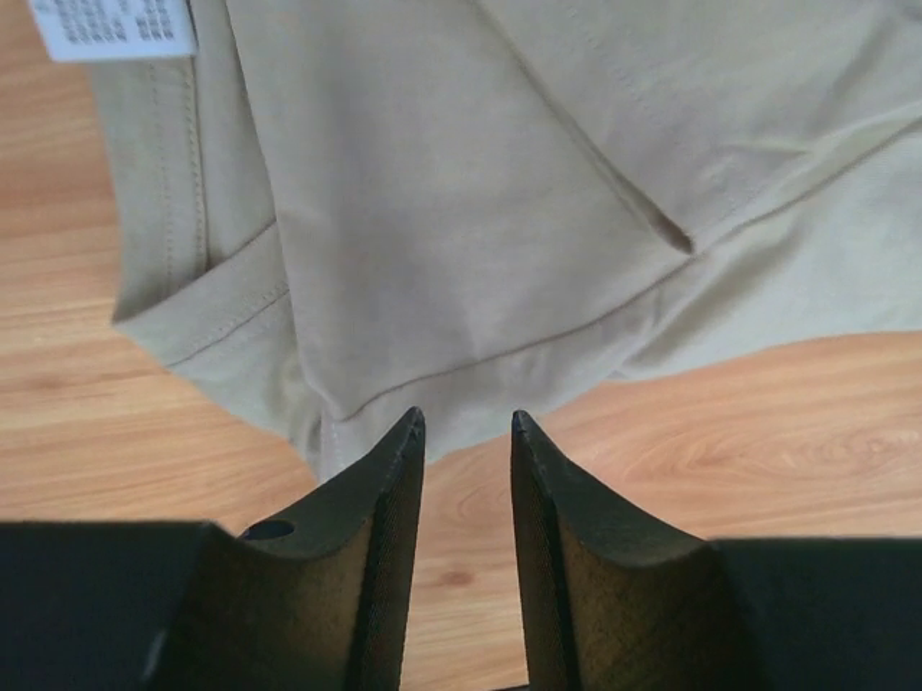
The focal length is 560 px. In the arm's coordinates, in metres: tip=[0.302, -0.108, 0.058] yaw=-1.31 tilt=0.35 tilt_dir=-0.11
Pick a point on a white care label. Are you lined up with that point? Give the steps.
White care label: at (117, 26)
Going straight down, the gripper lands at: (453, 357)
Offset right in the image ≈ -0.074 m
Offset up in the image ≈ 0.092 m
Image right, in the arm's axes = (cos(yaw), sin(yaw)) = (cos(-1.31), sin(-1.31)) = (0.258, -0.966)
Image up, in the arm's axes = (-sin(yaw), cos(yaw)) = (0.966, 0.258)
Move = offset right · image right + offset up · image up = -0.074 · (0.258, -0.966) + 0.092 · (0.966, 0.258) = (0.070, 0.095) m
New position = tip + move = (0.302, -0.108) + (0.070, 0.095) = (0.372, -0.013) m
Distance to move = √(0.070² + 0.095²) = 0.118 m
Lined up (within 0.02 m)? 0.118 ≥ 0.02, so no
